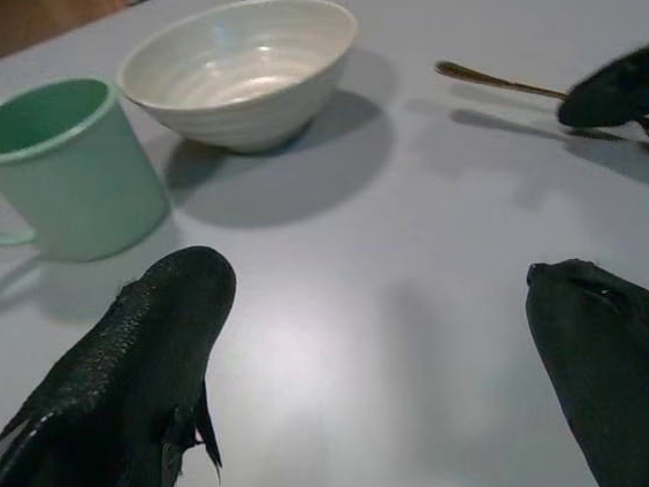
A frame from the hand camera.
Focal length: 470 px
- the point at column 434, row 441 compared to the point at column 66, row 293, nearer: The point at column 434, row 441.
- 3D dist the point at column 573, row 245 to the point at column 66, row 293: 0.273m.
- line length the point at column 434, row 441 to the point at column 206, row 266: 0.134m.
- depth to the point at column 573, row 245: 0.227m.
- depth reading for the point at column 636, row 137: 0.266m.
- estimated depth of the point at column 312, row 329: 0.225m.
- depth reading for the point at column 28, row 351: 0.247m.
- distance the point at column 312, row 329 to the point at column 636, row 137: 0.219m.
